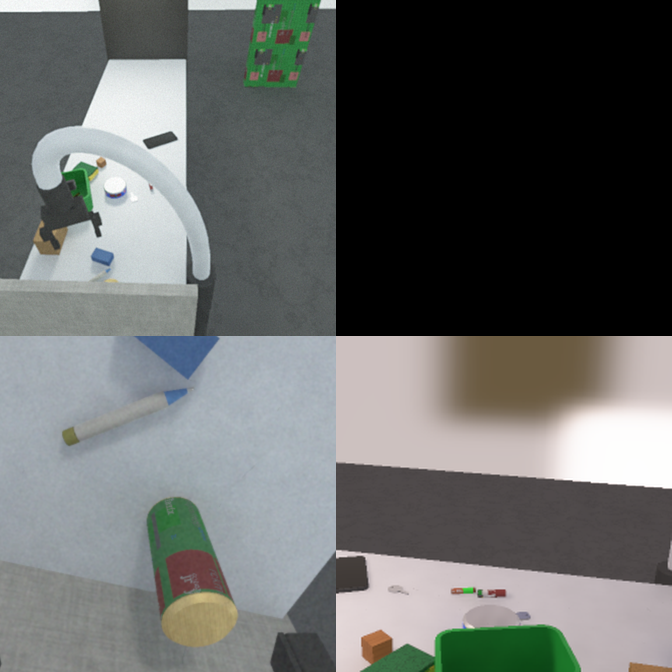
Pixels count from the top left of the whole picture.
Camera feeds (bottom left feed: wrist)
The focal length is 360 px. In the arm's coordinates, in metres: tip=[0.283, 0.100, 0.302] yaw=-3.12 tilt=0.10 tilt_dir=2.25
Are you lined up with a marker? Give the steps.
Marker: at (122, 415)
Where the gripper would land: (120, 424)
Gap right in the picture ≈ 0.001 m
Gap up in the picture ≈ 0.011 m
Picture right, in the arm's axes = (cos(yaw), sin(yaw)) = (cos(-3.12), sin(-3.12)) = (-1.000, -0.022)
Picture up, in the arm's axes = (-sin(yaw), cos(yaw)) = (0.022, -1.000)
Move = gap right · picture right + gap up · picture up = 0.001 · (-1.000, -0.022) + 0.011 · (0.022, -1.000) = (-0.001, -0.011) m
Goal = tip + move = (0.283, 0.100) + (-0.001, -0.011) = (0.282, 0.089) m
Distance to move = √((-0.001)² + (-0.011)²) = 0.011 m
Lined up (within 0.02 m)? 0.011 < 0.02, so yes
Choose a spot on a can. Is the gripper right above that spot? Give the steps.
Can: at (187, 575)
Where the gripper would land: (120, 424)
Gap right in the picture ≈ 0.042 m
Gap up in the picture ≈ -0.071 m
Picture right, in the arm's axes = (cos(yaw), sin(yaw)) = (cos(-3.12), sin(-3.12)) = (-1.000, -0.022)
Picture up, in the arm's axes = (-sin(yaw), cos(yaw)) = (0.022, -1.000)
Move = gap right · picture right + gap up · picture up = 0.042 · (-1.000, -0.022) + (-0.071) · (0.022, -1.000) = (-0.044, 0.070) m
Goal = tip + move = (0.283, 0.100) + (-0.044, 0.070) = (0.239, 0.170) m
Distance to move = √((-0.044)² + 0.070²) = 0.083 m
Lined up (within 0.02 m)? 0.083 ≥ 0.02, so no
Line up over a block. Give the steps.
Block: at (174, 340)
Where the gripper would land: (120, 424)
Gap right in the picture ≈ 0.038 m
Gap up in the picture ≈ 0.067 m
Picture right, in the arm's axes = (cos(yaw), sin(yaw)) = (cos(-3.12), sin(-3.12)) = (-1.000, -0.022)
Picture up, in the arm's axes = (-sin(yaw), cos(yaw)) = (0.022, -1.000)
Move = gap right · picture right + gap up · picture up = 0.038 · (-1.000, -0.022) + 0.067 · (0.022, -1.000) = (-0.037, -0.068) m
Goal = tip + move = (0.283, 0.100) + (-0.037, -0.068) = (0.246, 0.032) m
Distance to move = √((-0.037)² + (-0.068)²) = 0.077 m
Lined up before the move (within 0.02 m)? 0.077 ≥ 0.02, so no
